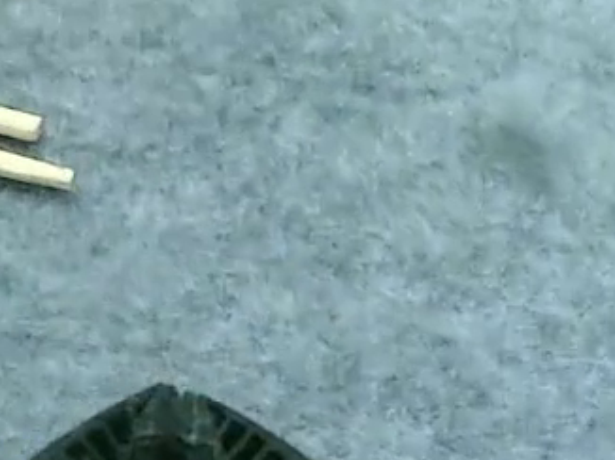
Pixel (453, 213) appears at a camera distance of nineteen centimetres.
The distance from pixel (517, 246) to pixel (66, 321) is ten centimetres.
The distance from the camera to pixel (116, 325) is eighteen centimetres.
Pixel (125, 134) and pixel (440, 8) sit about eight centimetres from each other.
